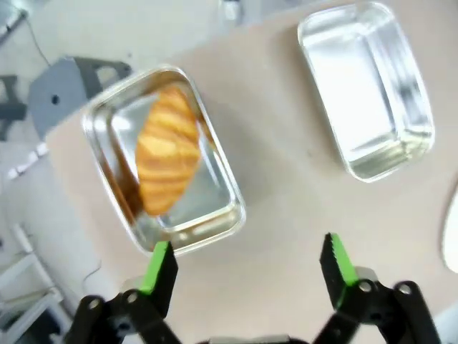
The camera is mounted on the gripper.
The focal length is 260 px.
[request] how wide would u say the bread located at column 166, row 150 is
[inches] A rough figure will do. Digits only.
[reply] 3
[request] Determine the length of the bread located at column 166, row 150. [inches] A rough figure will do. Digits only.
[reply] 5
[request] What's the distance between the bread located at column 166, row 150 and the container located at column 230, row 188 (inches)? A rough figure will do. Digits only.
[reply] 4
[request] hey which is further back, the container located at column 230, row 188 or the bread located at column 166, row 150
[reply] container
